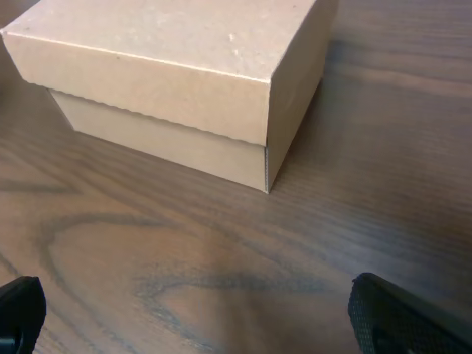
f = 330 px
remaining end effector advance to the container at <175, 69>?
104 mm from the fingertips.
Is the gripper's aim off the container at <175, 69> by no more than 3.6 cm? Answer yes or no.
No
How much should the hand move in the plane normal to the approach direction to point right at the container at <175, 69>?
Go 10 mm to the left and 53 mm up.
